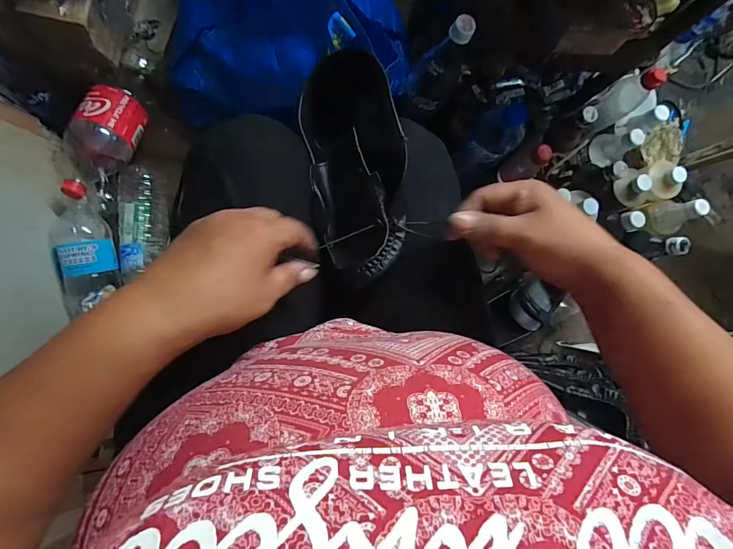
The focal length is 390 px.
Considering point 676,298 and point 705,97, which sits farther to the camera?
point 705,97

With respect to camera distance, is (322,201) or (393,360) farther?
(322,201)

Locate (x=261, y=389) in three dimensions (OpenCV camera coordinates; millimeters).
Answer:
(-60, 66, 224)

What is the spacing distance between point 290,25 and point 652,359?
54.7 centimetres

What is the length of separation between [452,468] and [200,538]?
0.09 metres

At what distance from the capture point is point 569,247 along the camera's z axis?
0.935ft

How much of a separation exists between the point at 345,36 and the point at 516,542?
48.8 centimetres

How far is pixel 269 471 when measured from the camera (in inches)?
5.96

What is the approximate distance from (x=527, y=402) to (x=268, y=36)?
56.6cm

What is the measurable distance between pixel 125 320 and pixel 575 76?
3.031 feet

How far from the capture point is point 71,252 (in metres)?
0.61

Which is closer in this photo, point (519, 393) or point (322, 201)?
point (519, 393)

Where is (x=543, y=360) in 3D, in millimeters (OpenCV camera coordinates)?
(317, 154, 700)

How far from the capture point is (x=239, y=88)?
1.983 feet

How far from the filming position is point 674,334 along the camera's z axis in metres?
0.26

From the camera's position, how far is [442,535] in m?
0.13

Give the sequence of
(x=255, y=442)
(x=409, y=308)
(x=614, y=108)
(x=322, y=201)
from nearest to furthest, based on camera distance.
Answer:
(x=255, y=442), (x=409, y=308), (x=322, y=201), (x=614, y=108)

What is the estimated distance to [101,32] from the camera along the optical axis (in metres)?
0.59

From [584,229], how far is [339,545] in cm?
26.2

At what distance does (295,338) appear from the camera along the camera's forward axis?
1.000 ft

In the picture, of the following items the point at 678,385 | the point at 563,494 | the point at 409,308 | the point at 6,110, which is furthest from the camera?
the point at 6,110

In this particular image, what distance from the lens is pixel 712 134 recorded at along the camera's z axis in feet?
3.26

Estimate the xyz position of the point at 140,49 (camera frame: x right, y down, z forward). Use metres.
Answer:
(-0.413, -0.413, 0.717)
